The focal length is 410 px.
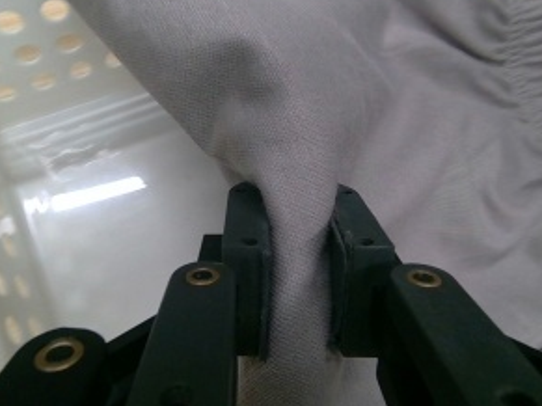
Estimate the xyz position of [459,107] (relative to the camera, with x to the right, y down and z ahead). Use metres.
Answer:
(0.082, -0.042, 0.178)

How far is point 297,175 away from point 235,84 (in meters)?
0.024

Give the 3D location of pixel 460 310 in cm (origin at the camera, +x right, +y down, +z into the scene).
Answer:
(3.0, 1.7, 6.4)

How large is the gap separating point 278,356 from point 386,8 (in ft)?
0.518

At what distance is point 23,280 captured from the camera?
0.453 feet

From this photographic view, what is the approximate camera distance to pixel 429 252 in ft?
0.505

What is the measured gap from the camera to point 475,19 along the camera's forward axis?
0.586 feet

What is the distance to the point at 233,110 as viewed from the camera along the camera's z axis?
8.9cm

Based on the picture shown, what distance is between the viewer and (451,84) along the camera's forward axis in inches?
7.09

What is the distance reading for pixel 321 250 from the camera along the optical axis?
3.40 inches

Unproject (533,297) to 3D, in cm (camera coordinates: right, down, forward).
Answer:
(9.9, 3.6, 15.6)

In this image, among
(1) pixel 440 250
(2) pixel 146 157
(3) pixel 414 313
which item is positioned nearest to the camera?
(3) pixel 414 313

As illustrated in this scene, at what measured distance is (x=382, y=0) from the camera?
0.176 metres

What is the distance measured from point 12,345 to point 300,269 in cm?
8.9

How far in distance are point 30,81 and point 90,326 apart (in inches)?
3.77

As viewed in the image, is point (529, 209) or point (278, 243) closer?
point (278, 243)

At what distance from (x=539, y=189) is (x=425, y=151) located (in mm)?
50

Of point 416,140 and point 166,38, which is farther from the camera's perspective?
point 416,140

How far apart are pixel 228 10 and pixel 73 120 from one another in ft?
0.371

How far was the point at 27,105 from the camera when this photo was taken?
6.19 inches

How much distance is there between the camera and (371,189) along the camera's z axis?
0.153 meters

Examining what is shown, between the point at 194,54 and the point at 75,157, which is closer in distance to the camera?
the point at 194,54

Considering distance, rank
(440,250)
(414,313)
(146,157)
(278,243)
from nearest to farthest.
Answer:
(414,313)
(278,243)
(440,250)
(146,157)
